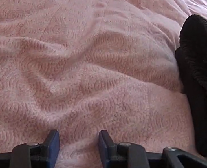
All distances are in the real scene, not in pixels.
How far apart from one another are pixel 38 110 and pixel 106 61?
4.05 inches

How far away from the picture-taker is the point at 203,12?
0.611 meters

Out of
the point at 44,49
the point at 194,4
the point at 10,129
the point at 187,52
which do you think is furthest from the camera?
the point at 194,4

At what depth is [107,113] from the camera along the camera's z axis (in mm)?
176

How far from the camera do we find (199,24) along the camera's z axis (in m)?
0.249

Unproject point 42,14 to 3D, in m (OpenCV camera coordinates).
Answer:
(-0.076, -0.087, 0.247)

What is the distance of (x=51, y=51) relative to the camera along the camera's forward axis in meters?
0.202

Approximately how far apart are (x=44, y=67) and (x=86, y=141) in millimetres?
82

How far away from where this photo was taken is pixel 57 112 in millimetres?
165

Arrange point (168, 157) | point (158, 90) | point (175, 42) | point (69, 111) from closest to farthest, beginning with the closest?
point (168, 157) < point (69, 111) < point (158, 90) < point (175, 42)

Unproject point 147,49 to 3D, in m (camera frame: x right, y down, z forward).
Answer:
(0.056, -0.043, 0.262)

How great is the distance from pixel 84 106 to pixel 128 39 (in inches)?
4.68

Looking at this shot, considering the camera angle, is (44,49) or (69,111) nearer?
(69,111)

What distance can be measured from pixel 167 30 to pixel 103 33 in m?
0.138

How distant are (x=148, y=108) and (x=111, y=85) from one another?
0.137ft

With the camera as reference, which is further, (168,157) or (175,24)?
(175,24)

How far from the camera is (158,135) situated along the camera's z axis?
177 mm

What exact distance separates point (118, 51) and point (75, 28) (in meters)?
0.062

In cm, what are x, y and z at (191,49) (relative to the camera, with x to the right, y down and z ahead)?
(11.6, -4.5, 25.8)

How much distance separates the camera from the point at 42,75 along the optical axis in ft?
0.611

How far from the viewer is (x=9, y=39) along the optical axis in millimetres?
187

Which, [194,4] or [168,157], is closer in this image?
[168,157]

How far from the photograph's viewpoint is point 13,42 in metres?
0.186
